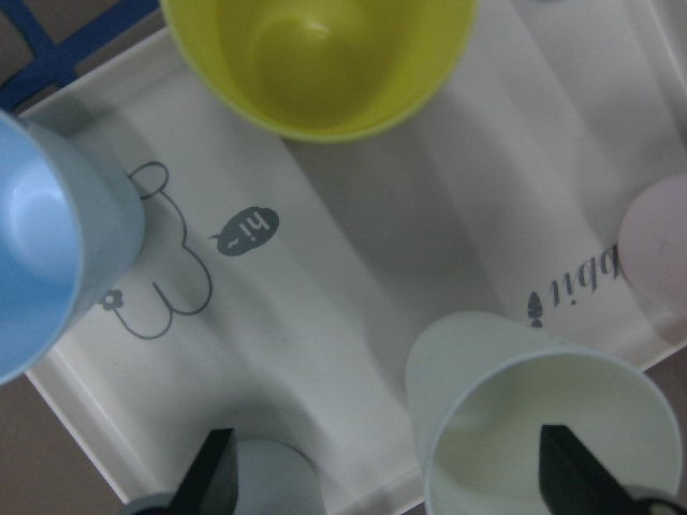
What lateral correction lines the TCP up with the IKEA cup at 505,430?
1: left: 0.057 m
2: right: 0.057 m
2
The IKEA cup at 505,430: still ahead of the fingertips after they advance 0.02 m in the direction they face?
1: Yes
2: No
1
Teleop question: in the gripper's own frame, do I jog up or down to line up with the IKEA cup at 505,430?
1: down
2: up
1
